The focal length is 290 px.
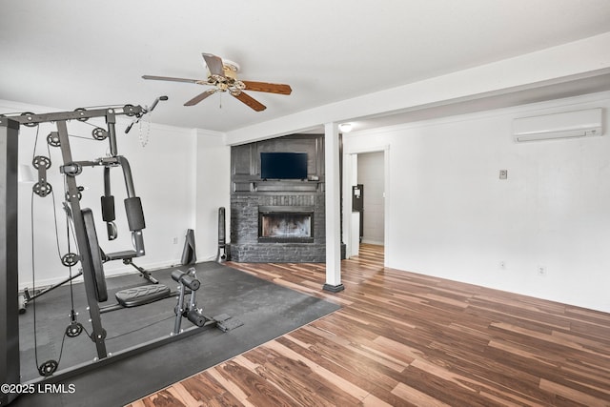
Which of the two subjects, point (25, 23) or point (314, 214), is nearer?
point (25, 23)

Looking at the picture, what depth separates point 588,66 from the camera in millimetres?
2262

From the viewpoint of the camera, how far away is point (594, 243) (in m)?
3.34

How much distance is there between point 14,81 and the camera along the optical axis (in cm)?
312

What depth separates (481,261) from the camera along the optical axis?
414 centimetres

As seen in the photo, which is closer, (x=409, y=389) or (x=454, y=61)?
(x=409, y=389)

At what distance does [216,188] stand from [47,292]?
2984mm

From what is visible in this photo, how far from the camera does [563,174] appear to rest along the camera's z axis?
3.53 meters

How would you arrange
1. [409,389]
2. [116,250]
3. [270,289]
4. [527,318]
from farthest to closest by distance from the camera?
1. [116,250]
2. [270,289]
3. [527,318]
4. [409,389]

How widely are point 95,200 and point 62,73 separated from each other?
7.10ft

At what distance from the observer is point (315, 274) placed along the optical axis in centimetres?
471

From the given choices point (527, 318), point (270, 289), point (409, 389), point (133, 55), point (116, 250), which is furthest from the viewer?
point (116, 250)

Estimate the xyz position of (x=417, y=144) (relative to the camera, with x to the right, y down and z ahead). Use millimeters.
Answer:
(1870, -978, 4801)

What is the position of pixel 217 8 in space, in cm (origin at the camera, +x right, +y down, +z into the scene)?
(-57, -127, 188)

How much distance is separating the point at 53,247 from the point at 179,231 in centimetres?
178

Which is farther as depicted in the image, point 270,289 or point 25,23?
point 270,289

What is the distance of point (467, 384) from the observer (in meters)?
2.02

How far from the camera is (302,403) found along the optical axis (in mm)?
1835

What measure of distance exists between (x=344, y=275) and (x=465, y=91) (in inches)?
119

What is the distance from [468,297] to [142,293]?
12.1ft

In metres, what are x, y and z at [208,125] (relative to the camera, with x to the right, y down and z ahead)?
(-1.72, -1.39, 5.16)

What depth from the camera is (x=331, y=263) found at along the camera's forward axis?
394 cm

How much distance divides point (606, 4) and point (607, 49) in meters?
0.50
